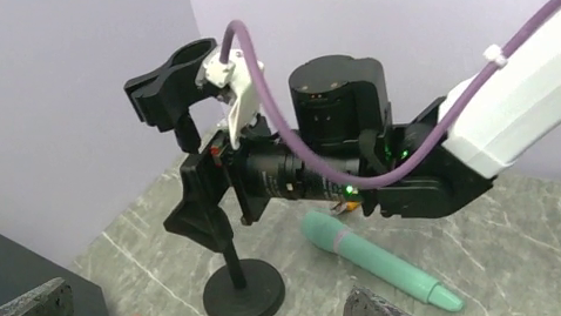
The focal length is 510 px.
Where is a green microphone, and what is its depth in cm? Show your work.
Pixel: (331, 235)
Opposite edges: (303, 218), (456, 310)
Size in pixels = √((456 − 303)² + (310 − 218)²) = 179 px
Actual size ≈ 22.8 cm
Distance from the camera = focal length × actual size / size in pixels = 510 × 22.8 / 179 = 65.0 cm
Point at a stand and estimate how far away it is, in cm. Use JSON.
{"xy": [245, 287], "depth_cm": 66.6}
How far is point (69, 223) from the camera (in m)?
0.80
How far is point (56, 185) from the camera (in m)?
0.77
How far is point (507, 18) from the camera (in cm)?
62.3
